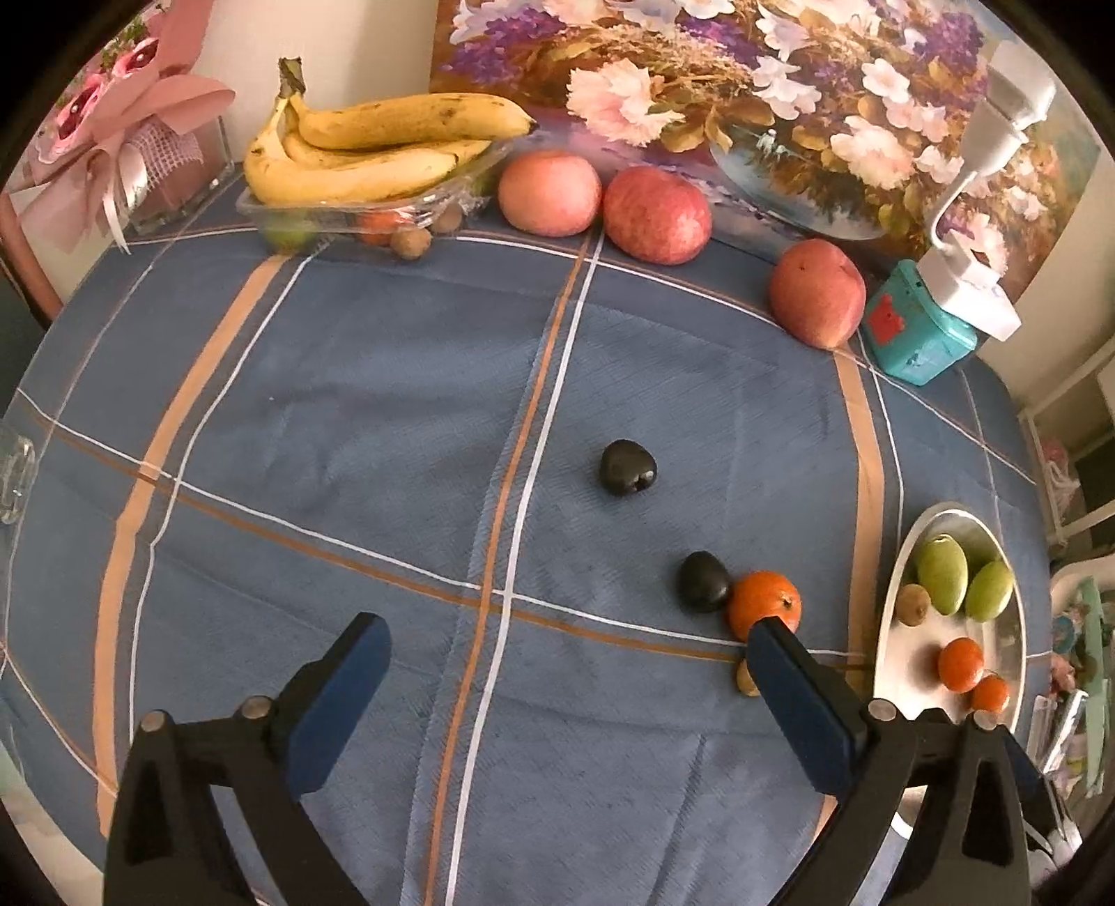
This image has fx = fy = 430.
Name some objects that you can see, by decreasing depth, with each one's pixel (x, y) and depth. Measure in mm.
- red apple: [654, 215], 225 mm
- red apple: [554, 193], 224 mm
- red apple: [817, 295], 221 mm
- green fruit: [281, 241], 216 mm
- clear plastic container: [286, 229], 204 mm
- black plum: [626, 467], 188 mm
- yellow banana: [373, 168], 183 mm
- black plum: [704, 584], 169 mm

